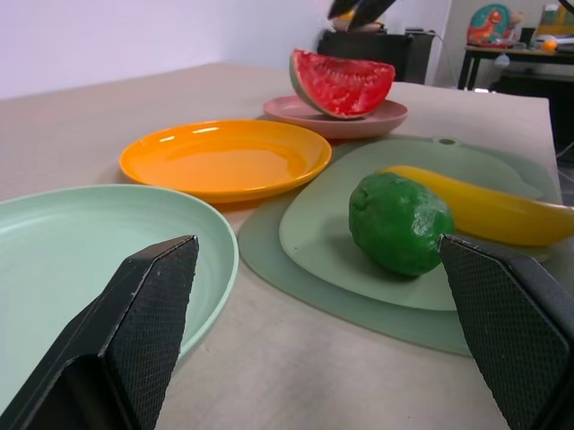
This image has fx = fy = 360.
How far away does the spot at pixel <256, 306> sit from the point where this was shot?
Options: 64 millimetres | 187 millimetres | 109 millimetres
187 millimetres
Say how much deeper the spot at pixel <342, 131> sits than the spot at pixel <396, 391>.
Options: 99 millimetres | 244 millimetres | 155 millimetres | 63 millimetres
244 millimetres
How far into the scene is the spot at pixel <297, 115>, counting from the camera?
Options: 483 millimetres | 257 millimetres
483 millimetres
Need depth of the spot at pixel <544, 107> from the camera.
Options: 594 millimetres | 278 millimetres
594 millimetres
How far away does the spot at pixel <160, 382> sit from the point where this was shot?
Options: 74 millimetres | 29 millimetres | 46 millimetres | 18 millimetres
74 millimetres
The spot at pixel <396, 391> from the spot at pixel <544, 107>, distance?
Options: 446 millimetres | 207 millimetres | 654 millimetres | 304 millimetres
654 millimetres
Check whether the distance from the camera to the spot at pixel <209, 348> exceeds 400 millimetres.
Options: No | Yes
No
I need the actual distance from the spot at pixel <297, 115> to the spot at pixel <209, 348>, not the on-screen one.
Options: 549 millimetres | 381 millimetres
381 millimetres
